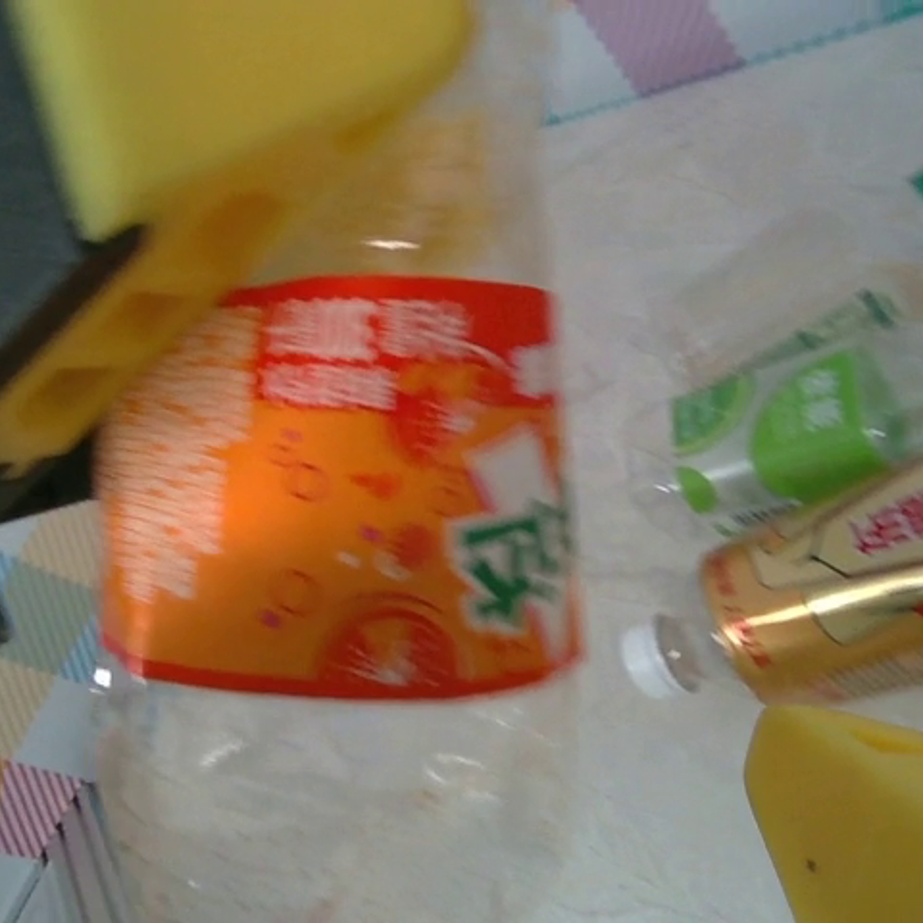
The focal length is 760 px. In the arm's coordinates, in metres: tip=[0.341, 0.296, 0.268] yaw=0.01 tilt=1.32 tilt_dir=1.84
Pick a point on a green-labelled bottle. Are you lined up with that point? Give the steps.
Green-labelled bottle: pixel (798, 433)
Going straight down, the gripper lands at: (368, 749)
Gap right in the image ≈ 0.038 m
Gap up in the image ≈ 0.166 m
Image right, in the arm's axes = (cos(yaw), sin(yaw)) = (cos(0.01), sin(0.01)) = (1.000, 0.010)
Image up, in the arm's axes = (-sin(yaw), cos(yaw)) = (-0.010, 1.000)
Move = gap right * image right + gap up * image up = 0.038 * (1.000, 0.010) + 0.166 * (-0.010, 1.000) = (0.036, 0.166) m
New position = tip + move = (0.341, 0.296) + (0.036, 0.166) = (0.377, 0.462) m
Distance to move = sqrt(0.036^2 + 0.166^2) = 0.170 m
Lined up (within 0.02 m)? 0.170 >= 0.02, so no
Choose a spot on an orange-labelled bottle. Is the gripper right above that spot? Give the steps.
Orange-labelled bottle: pixel (337, 481)
Going straight down, the gripper lands at: (368, 749)
Gap right in the image ≈ 0.026 m (as if seen from straight overhead; perspective puts the point's pixel left of the landing spot)
Gap up in the image ≈ 0.009 m
Image right, in the arm's axes = (cos(yaw), sin(yaw)) = (cos(0.01), sin(0.01)) = (1.000, 0.010)
Image up, in the arm's axes = (-sin(yaw), cos(yaw)) = (-0.010, 1.000)
Move = gap right * image right + gap up * image up = 0.026 * (1.000, 0.010) + 0.009 * (-0.010, 1.000) = (0.026, 0.009) m
New position = tip + move = (0.341, 0.296) + (0.026, 0.009) = (0.367, 0.305) m
Distance to move = sqrt(0.026^2 + 0.009^2) = 0.028 m
Lined up (within 0.02 m)? 0.028 >= 0.02, so no
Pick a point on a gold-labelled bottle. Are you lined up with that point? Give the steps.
Gold-labelled bottle: pixel (856, 577)
Going straight down, the gripper lands at: (368, 749)
Gap right in the image ≈ 0.033 m
Gap up in the image ≈ 0.100 m
Image right, in the arm's axes = (cos(yaw), sin(yaw)) = (cos(0.01), sin(0.01)) = (1.000, 0.010)
Image up, in the arm's axes = (-sin(yaw), cos(yaw)) = (-0.010, 1.000)
Move = gap right * image right + gap up * image up = 0.033 * (1.000, 0.010) + 0.100 * (-0.010, 1.000) = (0.032, 0.100) m
New position = tip + move = (0.341, 0.296) + (0.032, 0.100) = (0.373, 0.396) m
Distance to move = sqrt(0.032^2 + 0.100^2) = 0.105 m
Lined up (within 0.02 m)? 0.105 >= 0.02, so no
